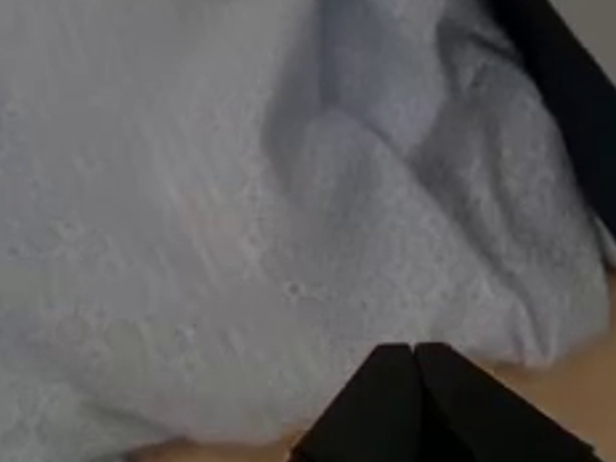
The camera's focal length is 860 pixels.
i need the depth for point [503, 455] Point [503, 455] lies at roughly 7.3 centimetres from the camera.
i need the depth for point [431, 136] Point [431, 136] lies at roughly 23.5 centimetres from the camera.
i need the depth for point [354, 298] Point [354, 298] lies at roughly 21.3 centimetres from the camera.
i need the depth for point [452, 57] Point [452, 57] lies at roughly 22.3 centimetres from the camera.
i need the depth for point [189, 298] Point [189, 298] lies at roughly 19.9 centimetres from the camera.
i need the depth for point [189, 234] Point [189, 234] lies at roughly 20.7 centimetres from the camera.
